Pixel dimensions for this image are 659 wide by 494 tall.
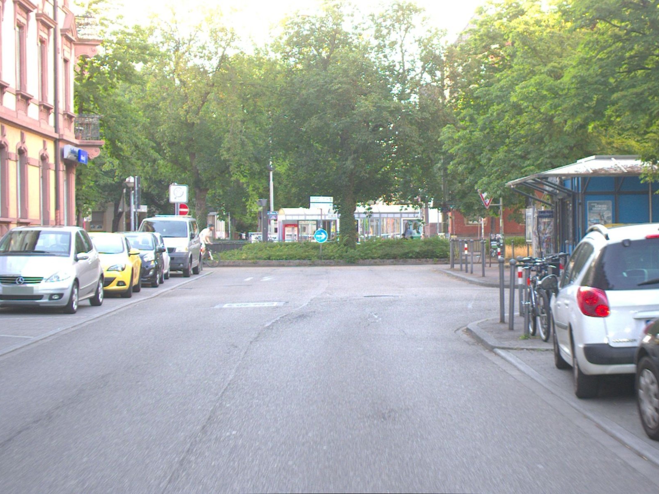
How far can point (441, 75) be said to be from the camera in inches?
2477

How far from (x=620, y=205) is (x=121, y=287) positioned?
13160 millimetres

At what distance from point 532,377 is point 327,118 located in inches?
1861

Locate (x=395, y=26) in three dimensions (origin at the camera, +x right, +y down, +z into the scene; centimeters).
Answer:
(297, -986, 6355)

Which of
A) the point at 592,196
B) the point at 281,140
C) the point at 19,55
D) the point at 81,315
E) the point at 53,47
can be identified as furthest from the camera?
the point at 281,140

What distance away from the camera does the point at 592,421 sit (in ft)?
37.3

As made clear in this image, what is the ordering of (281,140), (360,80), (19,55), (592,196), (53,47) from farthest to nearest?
(281,140) → (360,80) → (53,47) → (19,55) → (592,196)

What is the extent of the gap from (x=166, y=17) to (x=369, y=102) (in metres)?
9.69

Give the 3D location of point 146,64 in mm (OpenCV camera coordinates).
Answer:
(-6934, -6870, 53421)

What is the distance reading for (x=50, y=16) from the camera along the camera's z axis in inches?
1765

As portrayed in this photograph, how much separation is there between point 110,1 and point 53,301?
3121 centimetres

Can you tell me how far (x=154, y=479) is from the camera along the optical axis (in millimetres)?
8665

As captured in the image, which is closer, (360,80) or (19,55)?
(19,55)

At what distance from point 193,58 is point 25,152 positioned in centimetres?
2044

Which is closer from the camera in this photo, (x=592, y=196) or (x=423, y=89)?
(x=592, y=196)

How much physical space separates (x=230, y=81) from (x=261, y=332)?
138ft

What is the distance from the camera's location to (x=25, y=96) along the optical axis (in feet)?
135

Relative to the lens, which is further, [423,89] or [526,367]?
[423,89]

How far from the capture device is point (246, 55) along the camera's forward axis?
61.5m

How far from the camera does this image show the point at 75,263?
2553 centimetres

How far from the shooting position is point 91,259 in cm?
2605

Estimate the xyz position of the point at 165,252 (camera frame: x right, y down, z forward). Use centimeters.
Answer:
(-437, 13, 3778)

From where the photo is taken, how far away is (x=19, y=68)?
4051 cm
